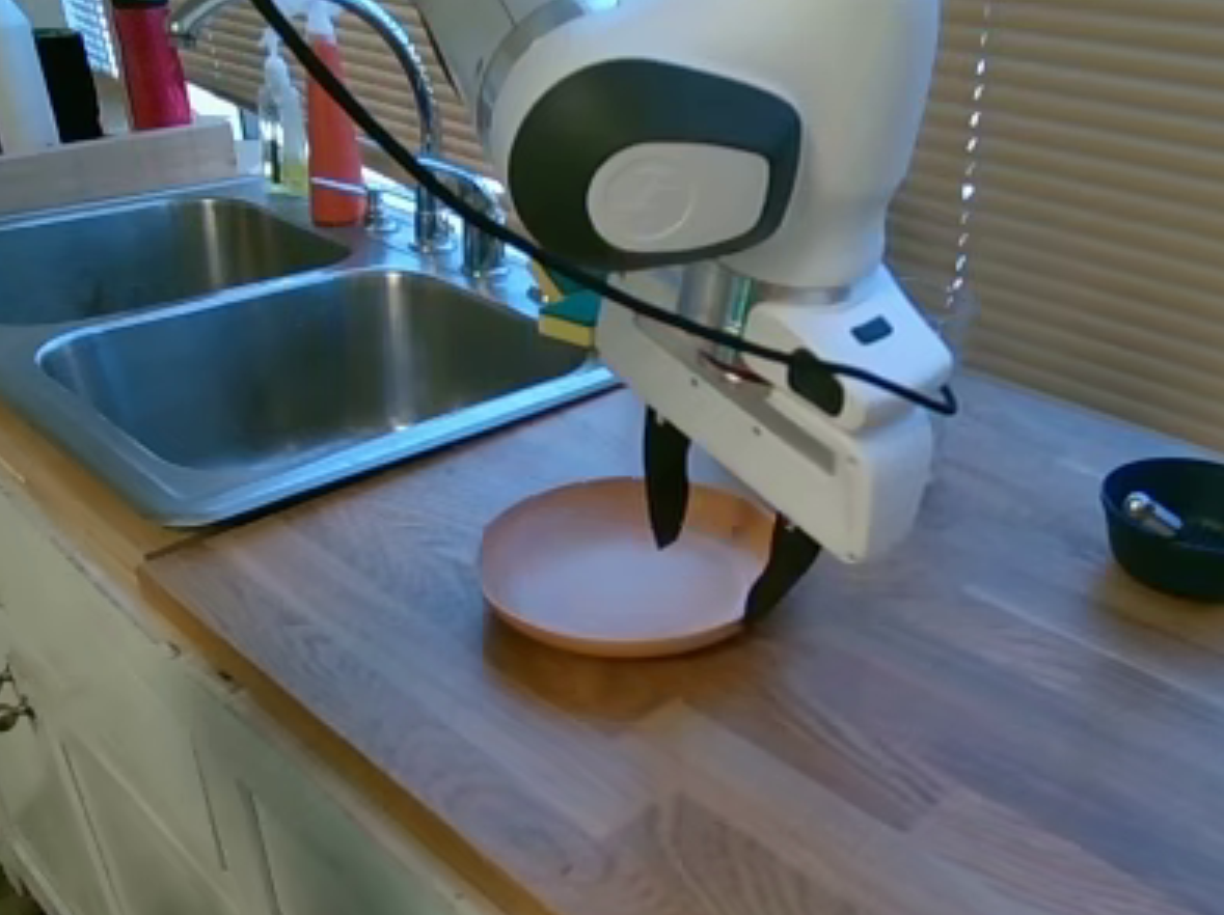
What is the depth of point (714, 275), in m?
0.521
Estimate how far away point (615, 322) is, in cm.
63.1
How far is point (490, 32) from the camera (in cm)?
46.4
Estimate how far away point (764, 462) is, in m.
0.587
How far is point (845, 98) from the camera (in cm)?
45.3
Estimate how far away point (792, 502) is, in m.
0.583
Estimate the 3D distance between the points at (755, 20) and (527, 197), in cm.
10.1
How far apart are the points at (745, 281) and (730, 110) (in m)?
0.092
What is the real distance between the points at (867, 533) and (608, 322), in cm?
18.6
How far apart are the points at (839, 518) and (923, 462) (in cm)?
4.6
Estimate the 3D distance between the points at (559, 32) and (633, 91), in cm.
4.0
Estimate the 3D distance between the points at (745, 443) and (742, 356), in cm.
6.6
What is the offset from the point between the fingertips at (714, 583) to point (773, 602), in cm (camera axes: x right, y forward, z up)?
2.9, -5.3, -0.9
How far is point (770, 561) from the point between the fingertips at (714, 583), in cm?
7.1
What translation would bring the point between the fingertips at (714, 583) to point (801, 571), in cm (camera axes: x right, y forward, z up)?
4.3, -6.6, 0.7
